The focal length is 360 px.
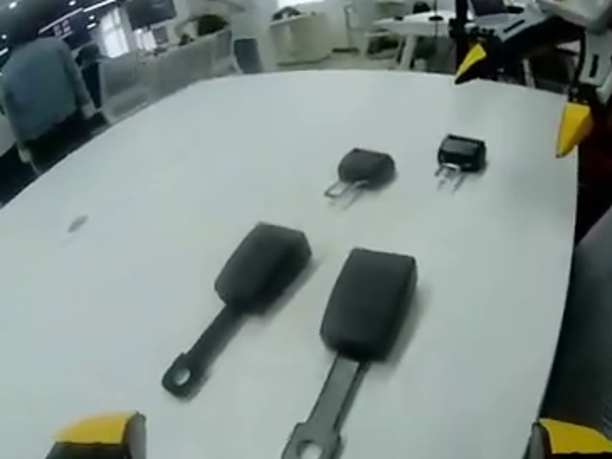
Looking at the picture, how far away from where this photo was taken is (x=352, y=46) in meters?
3.792

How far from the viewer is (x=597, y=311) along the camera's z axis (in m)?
0.186

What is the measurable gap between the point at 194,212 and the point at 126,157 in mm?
343

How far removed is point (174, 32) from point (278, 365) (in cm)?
394.1

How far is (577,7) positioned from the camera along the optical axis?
0.588ft

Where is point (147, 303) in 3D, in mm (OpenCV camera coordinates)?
(-146, 66, 297)

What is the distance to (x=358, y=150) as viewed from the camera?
0.386 m

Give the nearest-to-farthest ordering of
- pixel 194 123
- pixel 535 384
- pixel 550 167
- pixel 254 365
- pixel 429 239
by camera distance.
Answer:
pixel 535 384
pixel 254 365
pixel 429 239
pixel 550 167
pixel 194 123

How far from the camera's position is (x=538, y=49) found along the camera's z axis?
10.08 inches

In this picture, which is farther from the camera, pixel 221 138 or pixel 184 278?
pixel 221 138

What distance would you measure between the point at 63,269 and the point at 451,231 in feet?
1.460

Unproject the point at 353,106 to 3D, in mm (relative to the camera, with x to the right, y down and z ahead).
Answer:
(80, -211, 581)

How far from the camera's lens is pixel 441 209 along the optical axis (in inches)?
12.68

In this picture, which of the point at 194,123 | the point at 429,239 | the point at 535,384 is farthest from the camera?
the point at 194,123

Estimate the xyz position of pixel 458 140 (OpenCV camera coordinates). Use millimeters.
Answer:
(176, -106, 379)

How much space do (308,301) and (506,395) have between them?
0.158 meters

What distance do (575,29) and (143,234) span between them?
512 mm

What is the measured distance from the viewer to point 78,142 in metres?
1.559

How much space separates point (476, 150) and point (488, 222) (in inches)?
4.24

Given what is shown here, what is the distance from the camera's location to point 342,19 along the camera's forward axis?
381.6cm

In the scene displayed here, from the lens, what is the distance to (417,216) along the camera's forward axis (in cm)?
32.1

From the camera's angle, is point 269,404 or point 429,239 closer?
point 269,404

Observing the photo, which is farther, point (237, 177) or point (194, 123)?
point (194, 123)
